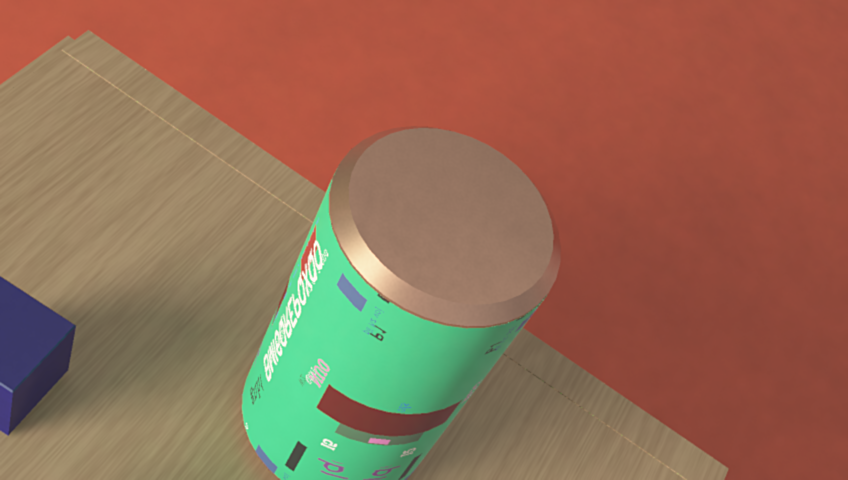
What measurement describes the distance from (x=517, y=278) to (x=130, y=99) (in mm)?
216

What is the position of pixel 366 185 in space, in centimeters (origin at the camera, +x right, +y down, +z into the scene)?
(-1.5, -1.4, 30.0)

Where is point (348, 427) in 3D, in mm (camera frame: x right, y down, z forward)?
(-22, 55, 334)

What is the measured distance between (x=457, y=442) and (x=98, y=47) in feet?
0.698

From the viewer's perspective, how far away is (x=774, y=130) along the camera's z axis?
3.264 feet

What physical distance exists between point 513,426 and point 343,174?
15.5 cm

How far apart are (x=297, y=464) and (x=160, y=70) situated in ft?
1.656

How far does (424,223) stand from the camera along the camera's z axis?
29.9cm

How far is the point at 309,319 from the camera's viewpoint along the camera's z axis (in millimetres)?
316

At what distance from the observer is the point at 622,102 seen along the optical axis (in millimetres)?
950

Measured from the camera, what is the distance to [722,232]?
898 millimetres

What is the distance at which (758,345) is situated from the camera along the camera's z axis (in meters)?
0.840

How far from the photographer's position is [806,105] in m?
1.031

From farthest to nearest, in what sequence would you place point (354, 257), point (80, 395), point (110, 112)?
point (110, 112), point (80, 395), point (354, 257)

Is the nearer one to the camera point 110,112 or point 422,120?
point 110,112

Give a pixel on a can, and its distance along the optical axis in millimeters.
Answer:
[397, 305], 287 millimeters

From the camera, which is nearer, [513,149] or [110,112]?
[110,112]

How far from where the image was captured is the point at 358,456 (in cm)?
34.7
